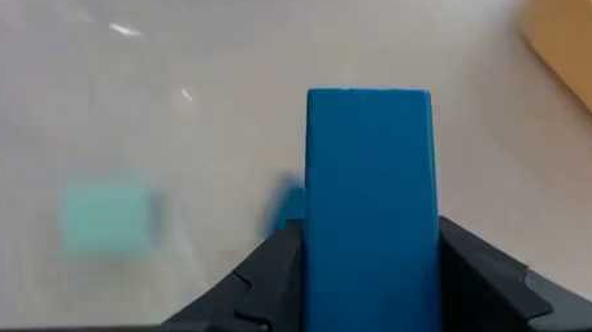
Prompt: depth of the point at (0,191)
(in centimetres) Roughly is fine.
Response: roughly 21 centimetres

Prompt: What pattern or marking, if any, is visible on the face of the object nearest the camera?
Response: None; it is plain

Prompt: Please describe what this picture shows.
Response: A black gripper holds a blue rectangular block above a pale surface, with a blurred teal block to the left, another blue object partly hidden behind the held block, and part of an orange-tan object in the upper right corner.

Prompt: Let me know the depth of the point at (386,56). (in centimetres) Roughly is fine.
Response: roughly 21 centimetres

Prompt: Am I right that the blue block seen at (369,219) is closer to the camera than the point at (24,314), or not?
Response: yep

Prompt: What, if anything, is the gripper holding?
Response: A blue rectangular block

